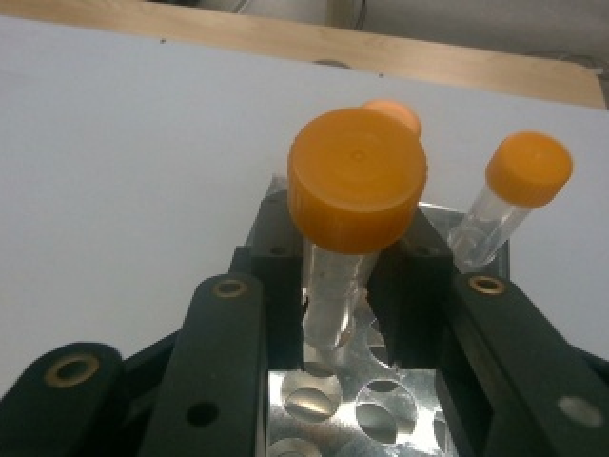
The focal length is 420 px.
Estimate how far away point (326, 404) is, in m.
0.13
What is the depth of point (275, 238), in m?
0.08
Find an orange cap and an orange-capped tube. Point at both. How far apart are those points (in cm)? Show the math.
Orange cap: pixel (356, 158), depth ≈ 6.5 cm
Orange-capped tube: pixel (530, 168), depth ≈ 11.4 cm
Difference across the image ≈ 5.5 cm
Depth difference = 11.4 - 6.5 = 4.9 cm
Total distance = √(difference across the image² + depth difference²) = √(5.5² + 4.9²) = 7.4 cm
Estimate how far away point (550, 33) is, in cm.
170.9
